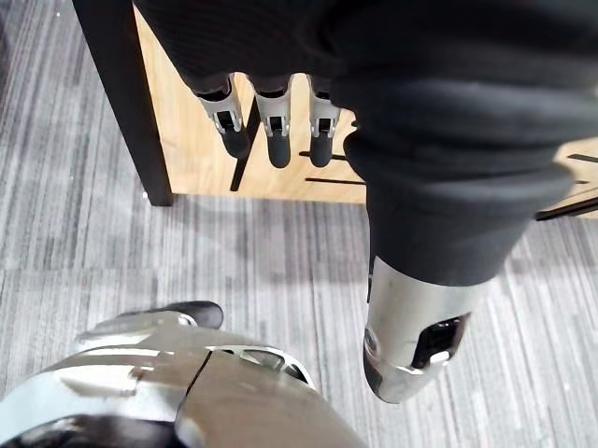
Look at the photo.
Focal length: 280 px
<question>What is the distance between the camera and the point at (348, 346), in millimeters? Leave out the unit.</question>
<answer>677</answer>
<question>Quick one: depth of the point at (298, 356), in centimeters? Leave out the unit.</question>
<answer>63</answer>
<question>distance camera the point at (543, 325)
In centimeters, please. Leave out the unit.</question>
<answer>91</answer>
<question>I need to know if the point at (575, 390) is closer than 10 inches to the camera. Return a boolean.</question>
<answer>False</answer>
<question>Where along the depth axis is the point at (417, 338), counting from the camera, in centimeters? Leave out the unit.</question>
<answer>9</answer>
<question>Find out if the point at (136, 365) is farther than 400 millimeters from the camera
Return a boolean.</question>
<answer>False</answer>
